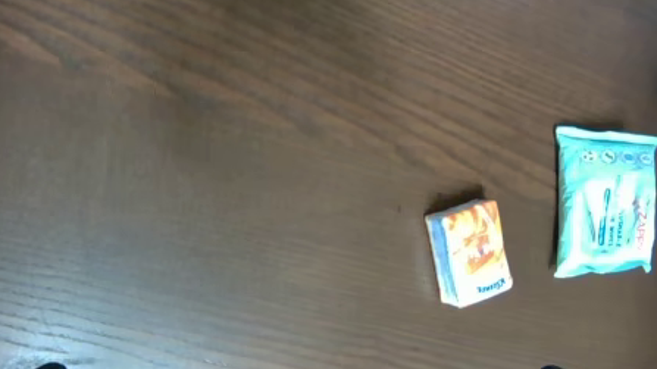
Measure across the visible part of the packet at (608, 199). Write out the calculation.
True size ≈ 12.8 cm
Opposite edges: (608, 273), (609, 132)
Size in pixels = √((609 - 608)² + (273 - 132)²) = 141 px
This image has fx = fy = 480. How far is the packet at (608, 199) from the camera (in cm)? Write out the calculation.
Distance from the camera = focal length · true size / size in pixels = 480 · 12.8 / 141 = 43.6 cm
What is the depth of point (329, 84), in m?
0.355
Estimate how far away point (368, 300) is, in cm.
37.3
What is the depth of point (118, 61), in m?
0.310
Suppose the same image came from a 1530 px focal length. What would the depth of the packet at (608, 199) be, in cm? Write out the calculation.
Distance from the camera = focal length · true size / size in pixels = 1530 · 12.8 / 141 = 138.9 cm
